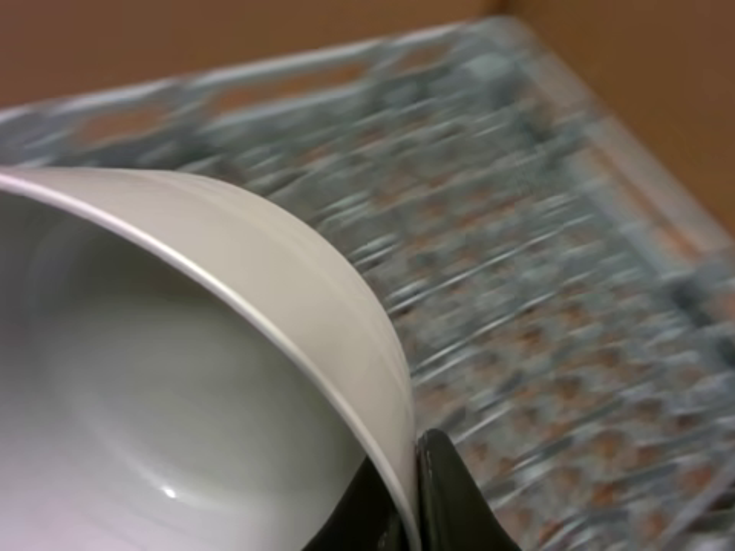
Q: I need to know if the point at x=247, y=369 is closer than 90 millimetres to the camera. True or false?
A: False.
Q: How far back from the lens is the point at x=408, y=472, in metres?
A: 0.072 metres.
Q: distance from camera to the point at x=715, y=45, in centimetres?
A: 45.9 centimetres.
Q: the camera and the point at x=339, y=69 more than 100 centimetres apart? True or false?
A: False.
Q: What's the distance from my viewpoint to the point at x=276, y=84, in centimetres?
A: 44.9 centimetres.
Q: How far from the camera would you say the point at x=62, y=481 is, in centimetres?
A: 13.0 centimetres.
